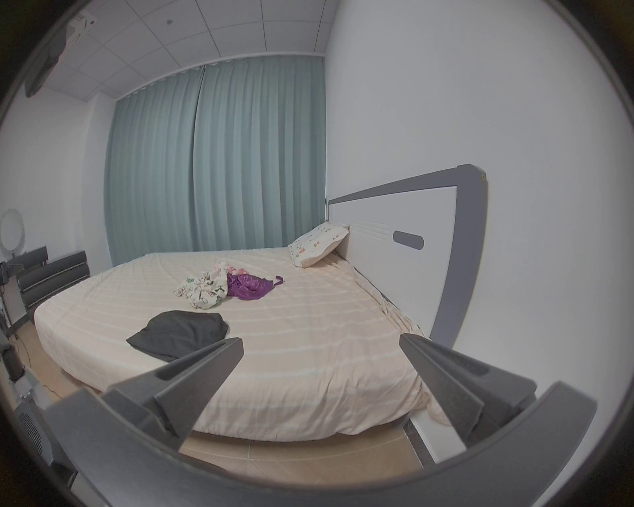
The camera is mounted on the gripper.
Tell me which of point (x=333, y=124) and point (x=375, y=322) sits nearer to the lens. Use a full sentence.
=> Measured from the camera, the closer of point (x=333, y=124) and point (x=375, y=322) is point (x=375, y=322).
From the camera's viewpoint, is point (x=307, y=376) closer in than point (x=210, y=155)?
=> yes
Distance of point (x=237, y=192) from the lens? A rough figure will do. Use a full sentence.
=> The estimated depth of point (x=237, y=192) from the camera is 179 centimeters.
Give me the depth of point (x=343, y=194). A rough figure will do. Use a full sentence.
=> From the viewpoint of this photo, point (x=343, y=194) is 121 centimeters away.
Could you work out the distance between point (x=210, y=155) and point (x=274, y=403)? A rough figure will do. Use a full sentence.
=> Point (x=274, y=403) lies at a distance from point (x=210, y=155) of about 229 centimeters.
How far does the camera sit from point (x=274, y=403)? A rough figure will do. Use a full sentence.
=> Seen from the camera, point (x=274, y=403) lies at a depth of 30 centimeters.
